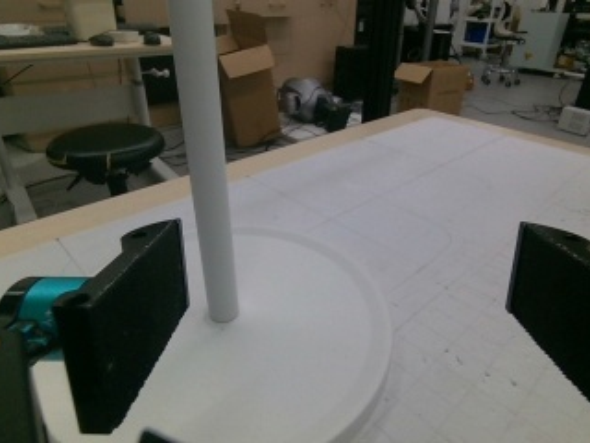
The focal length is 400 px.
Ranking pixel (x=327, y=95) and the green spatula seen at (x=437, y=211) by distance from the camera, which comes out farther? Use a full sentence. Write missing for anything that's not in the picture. missing
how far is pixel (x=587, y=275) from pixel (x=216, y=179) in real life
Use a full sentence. Going straight from pixel (x=216, y=179) to pixel (x=587, y=275) covers 165 mm.
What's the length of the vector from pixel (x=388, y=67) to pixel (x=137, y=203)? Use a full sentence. distance from pixel (x=388, y=67) to pixel (x=137, y=203) is roughly 1595 mm
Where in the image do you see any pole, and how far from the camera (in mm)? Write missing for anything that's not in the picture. (x=201, y=157), 196 mm
